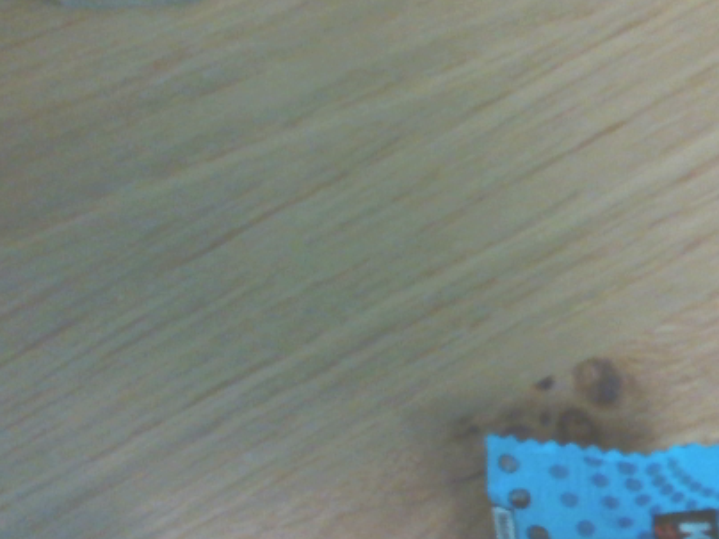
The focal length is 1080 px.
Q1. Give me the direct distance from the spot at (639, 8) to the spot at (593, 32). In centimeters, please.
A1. 0.9 cm.

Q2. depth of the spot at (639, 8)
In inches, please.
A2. 7.6 in.

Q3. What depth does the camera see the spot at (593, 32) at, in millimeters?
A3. 194 mm.

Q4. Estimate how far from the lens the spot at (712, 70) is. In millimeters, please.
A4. 193 mm.

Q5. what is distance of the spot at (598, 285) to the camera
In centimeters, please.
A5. 19.0 cm.

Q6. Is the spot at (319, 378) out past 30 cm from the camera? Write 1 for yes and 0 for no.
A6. 0

